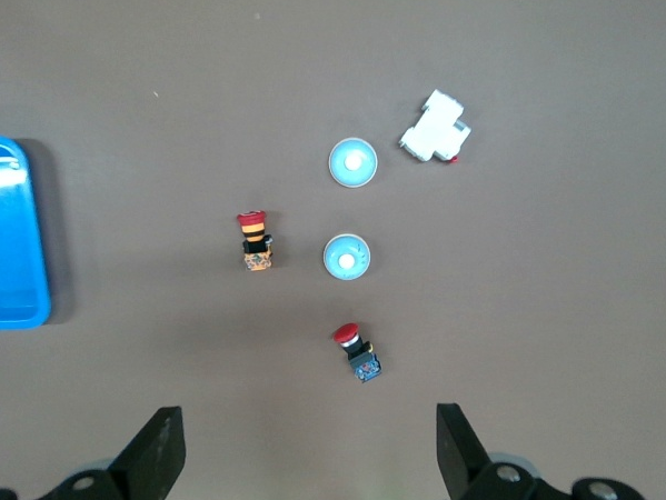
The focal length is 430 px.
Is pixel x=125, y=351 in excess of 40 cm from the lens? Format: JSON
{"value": true}
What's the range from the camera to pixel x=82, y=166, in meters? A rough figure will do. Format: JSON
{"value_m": 0.59}
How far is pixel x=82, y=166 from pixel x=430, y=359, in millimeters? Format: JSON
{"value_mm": 561}
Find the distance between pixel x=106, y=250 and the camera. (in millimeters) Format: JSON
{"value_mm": 614}
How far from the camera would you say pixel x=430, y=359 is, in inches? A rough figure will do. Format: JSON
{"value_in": 25}
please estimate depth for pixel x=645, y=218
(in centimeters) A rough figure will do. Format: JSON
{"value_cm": 58}
